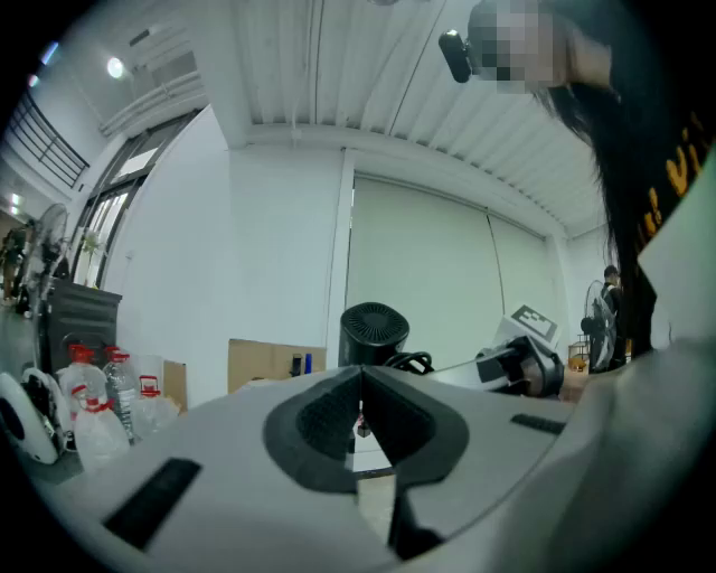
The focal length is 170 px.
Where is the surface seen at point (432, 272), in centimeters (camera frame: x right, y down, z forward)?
(63.3, -10.6, 140.6)

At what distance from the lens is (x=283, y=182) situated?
1158mm

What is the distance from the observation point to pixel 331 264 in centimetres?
106.1

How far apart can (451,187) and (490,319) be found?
4.837ft

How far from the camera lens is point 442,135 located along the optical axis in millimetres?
1248

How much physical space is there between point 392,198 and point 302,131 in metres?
1.061

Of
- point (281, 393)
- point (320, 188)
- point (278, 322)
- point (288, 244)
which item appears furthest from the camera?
point (320, 188)

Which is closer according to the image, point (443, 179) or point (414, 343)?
point (414, 343)

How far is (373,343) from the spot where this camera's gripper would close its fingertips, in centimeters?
3.3

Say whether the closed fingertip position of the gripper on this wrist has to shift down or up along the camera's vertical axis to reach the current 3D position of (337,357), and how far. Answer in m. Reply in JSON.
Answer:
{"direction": "down", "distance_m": 0.369}

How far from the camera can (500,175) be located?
1.507 metres

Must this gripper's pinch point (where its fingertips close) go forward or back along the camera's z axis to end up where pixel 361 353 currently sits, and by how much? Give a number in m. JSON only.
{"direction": "forward", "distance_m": 0.037}

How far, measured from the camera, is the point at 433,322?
1310mm

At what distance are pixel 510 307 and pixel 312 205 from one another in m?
2.250

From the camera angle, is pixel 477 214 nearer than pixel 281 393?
No

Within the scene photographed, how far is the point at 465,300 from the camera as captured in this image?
141.9 centimetres

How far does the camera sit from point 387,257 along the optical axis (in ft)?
4.436

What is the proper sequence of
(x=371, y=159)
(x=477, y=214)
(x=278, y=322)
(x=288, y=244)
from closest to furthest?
1. (x=278, y=322)
2. (x=288, y=244)
3. (x=371, y=159)
4. (x=477, y=214)

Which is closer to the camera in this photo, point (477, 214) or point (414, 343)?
point (414, 343)

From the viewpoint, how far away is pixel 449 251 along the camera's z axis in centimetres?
149.8

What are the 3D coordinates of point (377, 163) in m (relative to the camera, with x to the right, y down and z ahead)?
(0.170, -1.167, 1.424)

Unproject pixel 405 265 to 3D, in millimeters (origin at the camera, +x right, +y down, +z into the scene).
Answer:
(378, -157, 1368)

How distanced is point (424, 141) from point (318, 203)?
4.277 ft

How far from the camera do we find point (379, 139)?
1321mm

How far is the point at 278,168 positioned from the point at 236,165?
1.382 feet

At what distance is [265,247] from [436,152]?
74.82 inches

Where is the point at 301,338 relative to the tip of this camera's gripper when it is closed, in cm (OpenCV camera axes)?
(-35.3, 26.6, 83.4)
